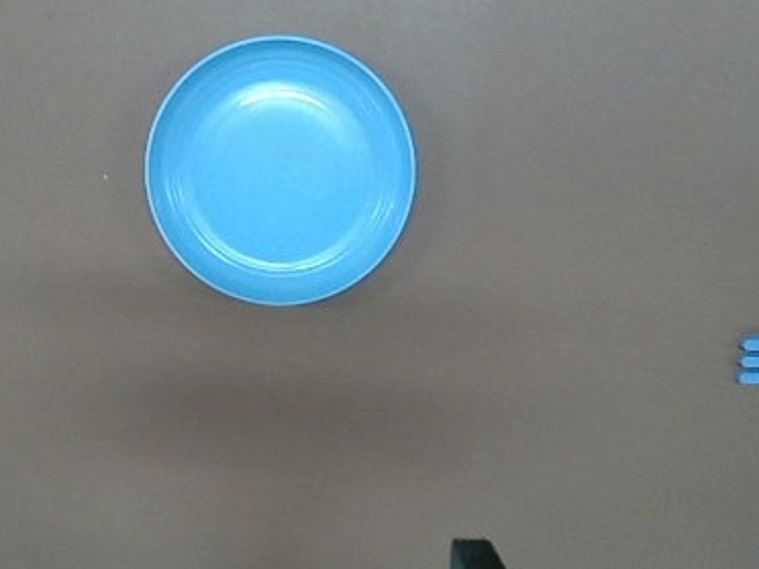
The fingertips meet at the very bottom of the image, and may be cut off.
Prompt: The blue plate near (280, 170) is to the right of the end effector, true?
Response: yes

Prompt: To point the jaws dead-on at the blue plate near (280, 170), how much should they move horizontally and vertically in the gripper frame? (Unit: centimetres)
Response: right by 1.8 cm; up by 9.0 cm

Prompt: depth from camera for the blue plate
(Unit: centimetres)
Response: 59.5 cm

